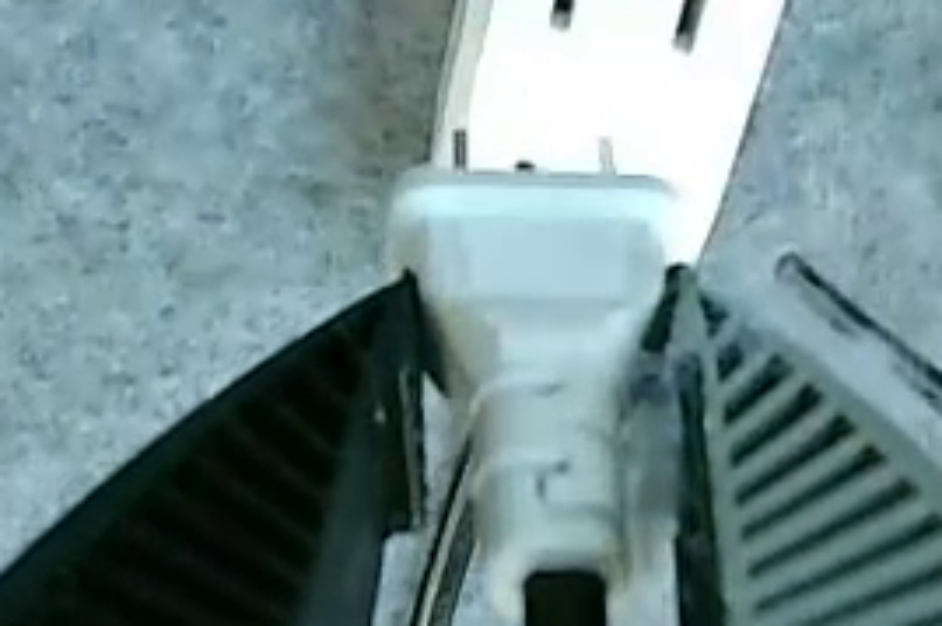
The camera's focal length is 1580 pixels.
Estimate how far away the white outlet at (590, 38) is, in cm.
15.5
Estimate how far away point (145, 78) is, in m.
0.172
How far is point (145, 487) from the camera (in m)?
0.102
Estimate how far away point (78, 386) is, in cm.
18.8
